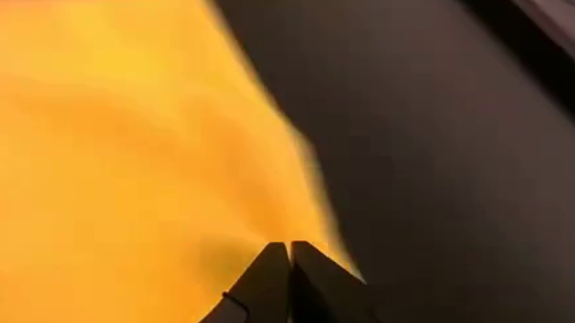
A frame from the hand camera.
Taking depth into account, the point at <283, 28> and the yellow towel at <84, 156> are 15.9 cm apart.
Between the yellow towel at <84, 156> and the point at <283, 28>, the one more in the foreground is the yellow towel at <84, 156>.
As for the point at <537, 258> and the point at <149, 192>, the farther away is the point at <537, 258>.
